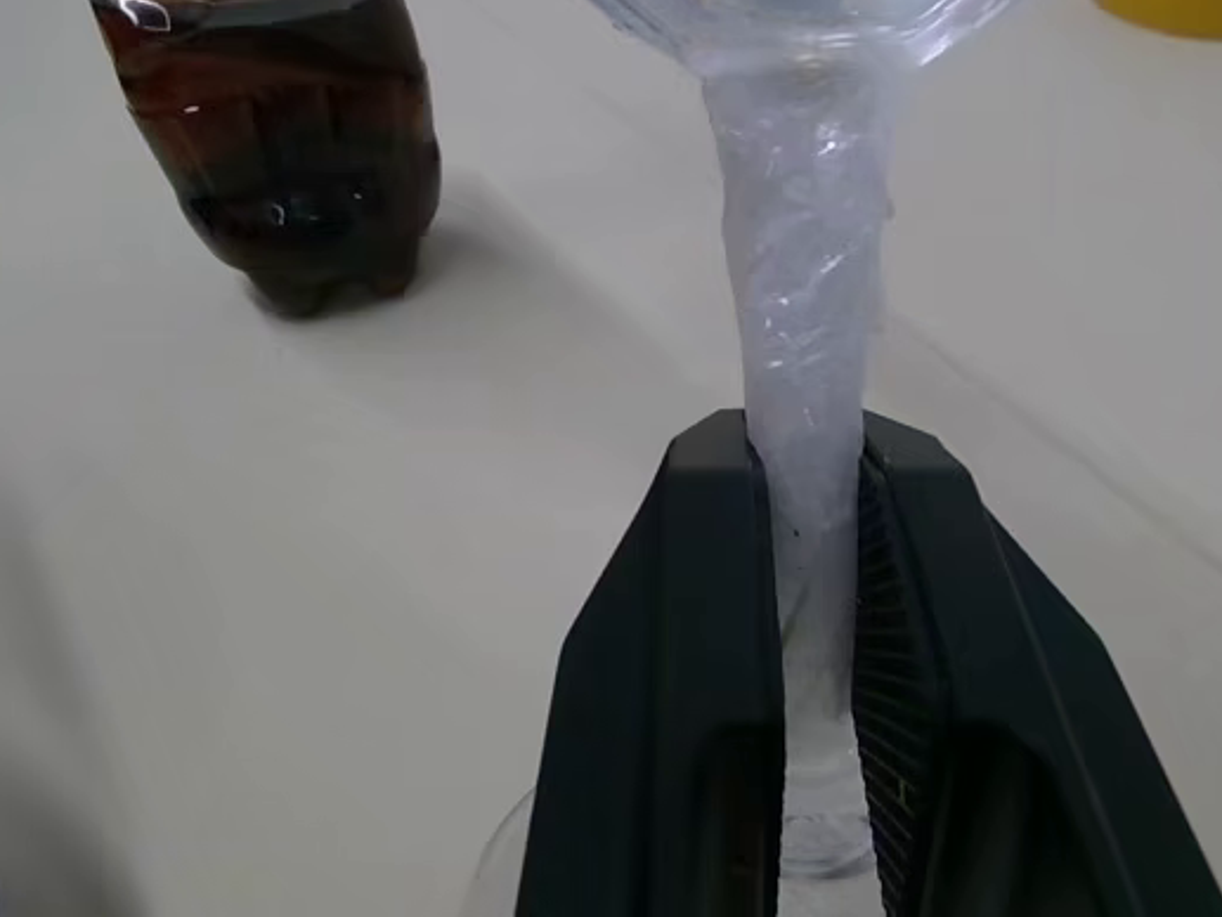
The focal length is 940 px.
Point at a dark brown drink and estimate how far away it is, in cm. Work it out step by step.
Location: (273, 79)
Edge pixels: (160, 160), (428, 102)
Size in pixels = sqrt((428 - 160)^2 + (160 - 102)^2) = 274 px
Actual size ≈ 6.7 cm
Distance from the camera = focal length * actual size / size in pixels = 940 * 6.7 / 274 = 23.0 cm
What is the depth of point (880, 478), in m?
0.07
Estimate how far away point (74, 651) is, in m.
0.18
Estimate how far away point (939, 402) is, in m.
0.24
